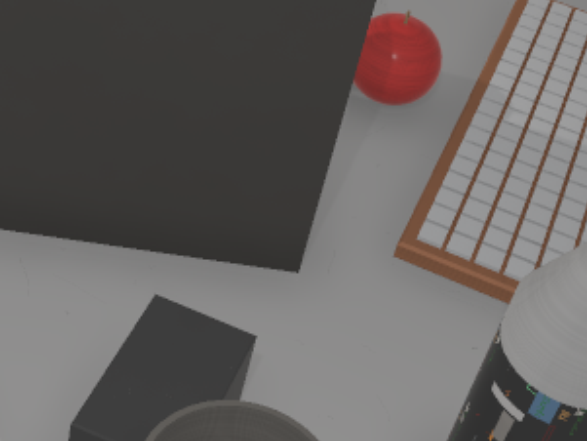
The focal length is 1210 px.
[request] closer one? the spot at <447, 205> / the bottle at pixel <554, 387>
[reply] bottle at pixel <554, 387>
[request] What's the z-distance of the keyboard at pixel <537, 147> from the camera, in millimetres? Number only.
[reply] 851
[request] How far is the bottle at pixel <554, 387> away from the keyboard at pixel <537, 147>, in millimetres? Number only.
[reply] 347
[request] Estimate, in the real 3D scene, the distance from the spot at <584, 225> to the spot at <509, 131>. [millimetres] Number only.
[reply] 94
